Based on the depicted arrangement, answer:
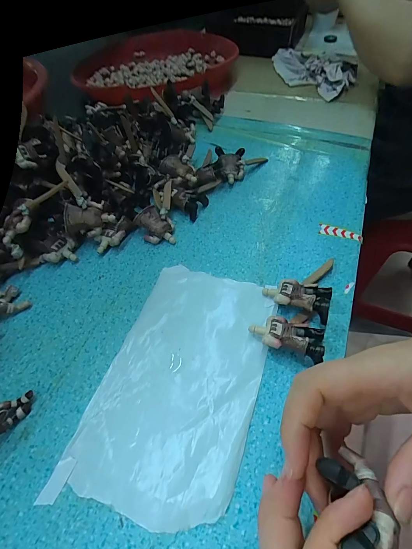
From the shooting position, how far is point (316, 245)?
321 mm

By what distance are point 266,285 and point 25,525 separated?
25.1 cm

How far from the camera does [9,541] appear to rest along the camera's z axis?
18.4 cm

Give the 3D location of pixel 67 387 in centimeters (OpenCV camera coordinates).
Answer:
(-11.1, 9.0, 23.9)

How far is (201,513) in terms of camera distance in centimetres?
18.9

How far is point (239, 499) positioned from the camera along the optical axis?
0.196 metres

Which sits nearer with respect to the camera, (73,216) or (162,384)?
(162,384)

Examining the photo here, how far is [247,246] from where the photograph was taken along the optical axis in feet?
1.065

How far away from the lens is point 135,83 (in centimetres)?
50.2

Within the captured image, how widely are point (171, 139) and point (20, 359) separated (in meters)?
0.307

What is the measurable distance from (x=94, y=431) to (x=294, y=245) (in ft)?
0.824

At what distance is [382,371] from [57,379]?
0.232 m

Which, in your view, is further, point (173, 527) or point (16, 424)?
point (16, 424)

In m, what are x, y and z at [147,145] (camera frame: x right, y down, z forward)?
(-0.073, -0.160, 0.371)

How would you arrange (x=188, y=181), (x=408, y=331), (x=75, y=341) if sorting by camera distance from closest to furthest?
(x=75, y=341) < (x=188, y=181) < (x=408, y=331)

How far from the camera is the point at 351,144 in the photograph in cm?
43.9

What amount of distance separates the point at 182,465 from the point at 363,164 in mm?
420

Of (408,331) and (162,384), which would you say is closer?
(162,384)

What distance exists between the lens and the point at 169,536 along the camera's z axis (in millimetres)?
184

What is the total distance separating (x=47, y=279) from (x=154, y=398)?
0.545 ft

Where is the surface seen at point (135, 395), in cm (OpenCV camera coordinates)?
(-5.5, 9.5, 23.4)

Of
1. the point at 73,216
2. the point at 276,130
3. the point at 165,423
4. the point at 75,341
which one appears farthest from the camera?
the point at 276,130

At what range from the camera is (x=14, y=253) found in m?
0.287
